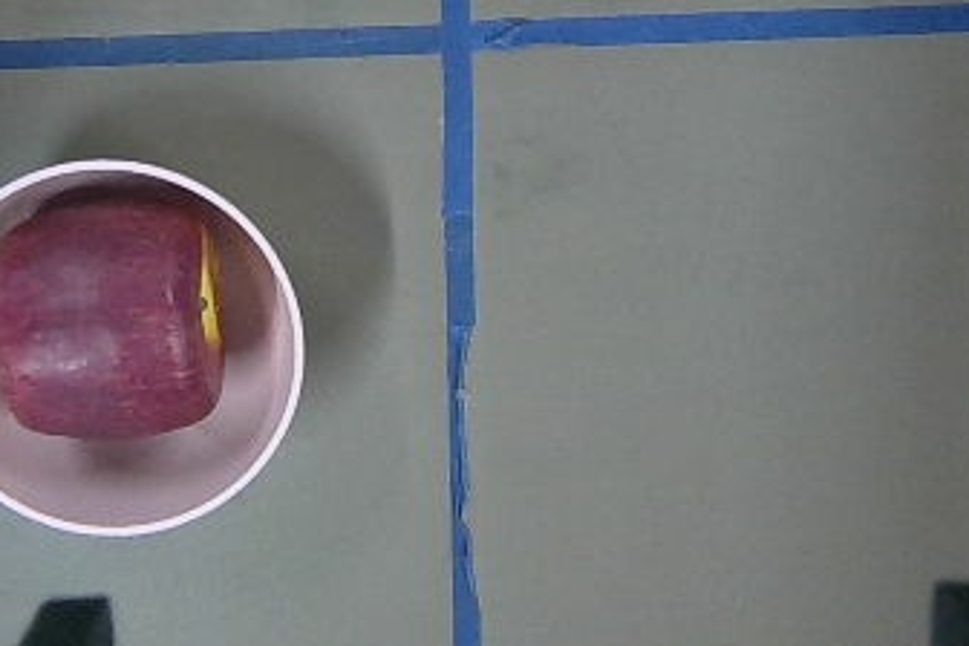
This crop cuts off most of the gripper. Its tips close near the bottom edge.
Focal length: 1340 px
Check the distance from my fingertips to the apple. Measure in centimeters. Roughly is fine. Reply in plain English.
The apple lies roughly 26 centimetres from the fingertips.
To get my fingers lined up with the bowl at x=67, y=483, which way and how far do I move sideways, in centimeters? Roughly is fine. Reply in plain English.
Lining my fingers up with the bowl takes a sideways move of 13 centimetres left.
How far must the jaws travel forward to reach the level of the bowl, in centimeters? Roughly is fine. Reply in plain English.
Depth-wise, along the approach, the bowl lies in front of the fingers by 26 centimetres.
